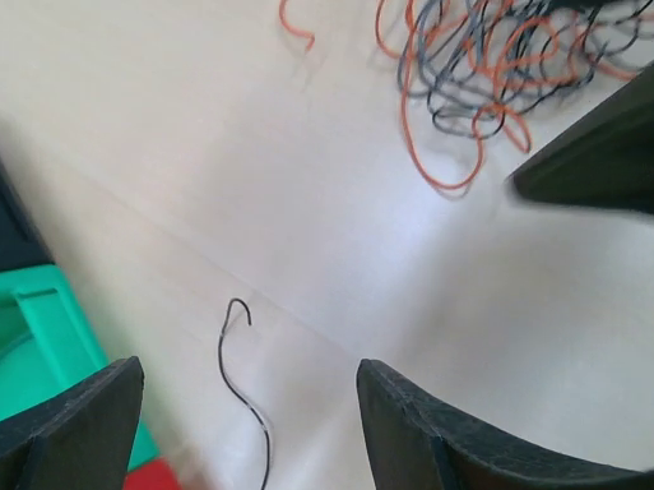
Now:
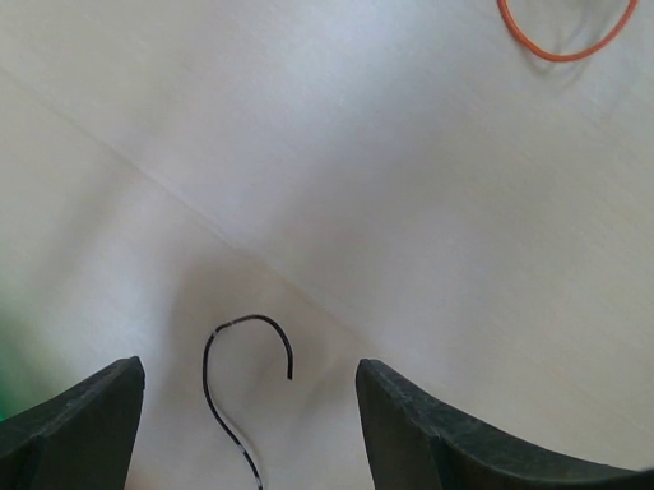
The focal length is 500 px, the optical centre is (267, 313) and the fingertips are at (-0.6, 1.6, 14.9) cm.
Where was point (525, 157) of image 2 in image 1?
[442, 241]
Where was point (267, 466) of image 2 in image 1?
[275, 427]
